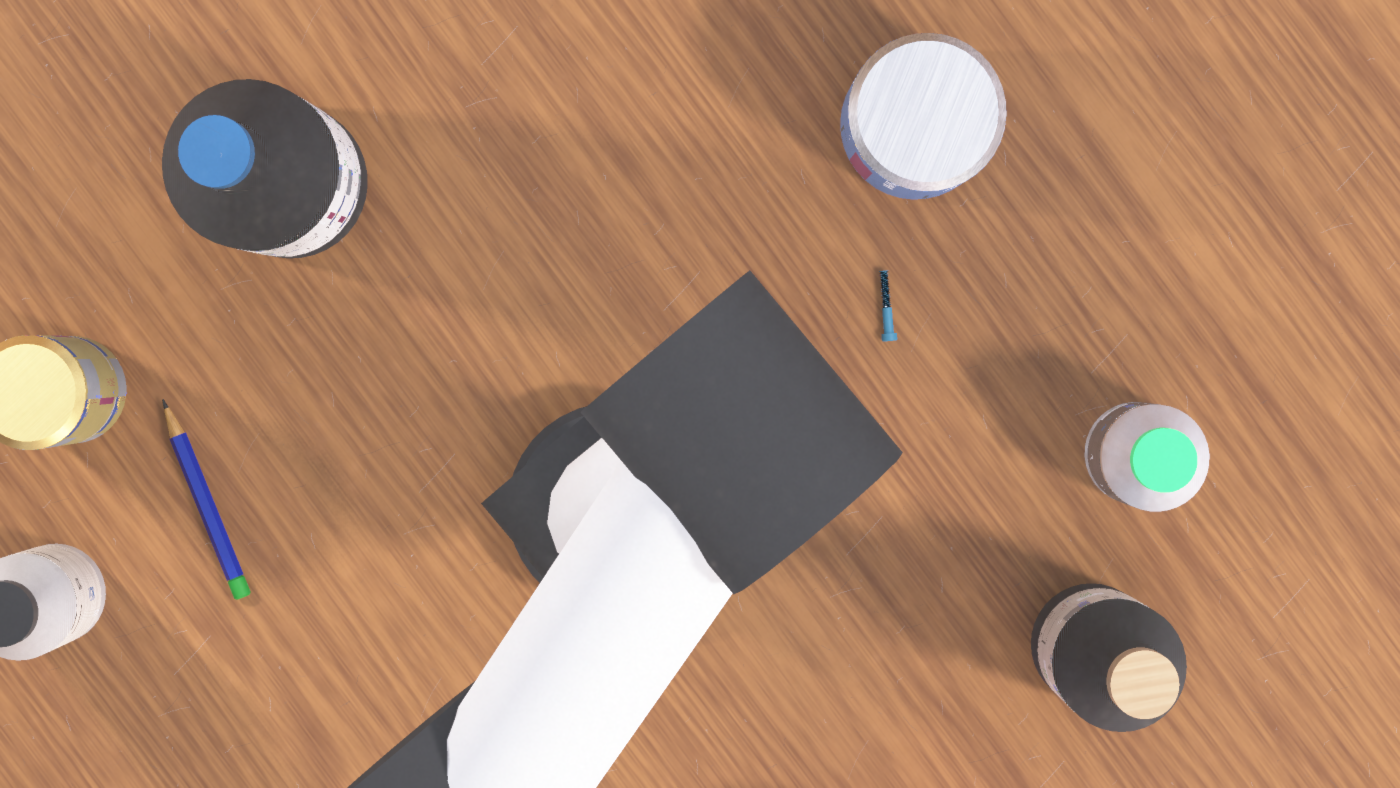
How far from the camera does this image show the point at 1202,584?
1909mm

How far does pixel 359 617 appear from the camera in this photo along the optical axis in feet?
6.26

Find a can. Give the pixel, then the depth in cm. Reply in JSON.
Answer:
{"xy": [923, 116], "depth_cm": 179.6}

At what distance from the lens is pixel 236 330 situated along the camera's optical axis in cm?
190.7

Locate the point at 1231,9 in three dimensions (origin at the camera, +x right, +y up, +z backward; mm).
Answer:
(263, 190, -1905)

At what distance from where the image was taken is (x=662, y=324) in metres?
1.91

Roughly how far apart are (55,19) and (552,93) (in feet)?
0.82

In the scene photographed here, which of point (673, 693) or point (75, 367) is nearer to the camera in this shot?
point (75, 367)

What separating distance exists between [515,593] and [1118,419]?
0.31 meters

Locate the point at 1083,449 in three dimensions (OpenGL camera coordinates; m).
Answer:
(0.190, -0.028, -1.908)

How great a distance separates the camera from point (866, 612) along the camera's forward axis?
6.262 feet

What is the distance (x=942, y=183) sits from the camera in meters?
1.80

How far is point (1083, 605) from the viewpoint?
70.89 inches

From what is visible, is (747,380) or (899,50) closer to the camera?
(747,380)

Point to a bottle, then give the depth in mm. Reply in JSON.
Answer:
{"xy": [1109, 657], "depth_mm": 1712}

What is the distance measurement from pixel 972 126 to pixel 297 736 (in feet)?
1.49

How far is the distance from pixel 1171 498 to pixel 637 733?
0.971 ft

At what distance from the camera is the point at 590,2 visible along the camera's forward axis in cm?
190.5
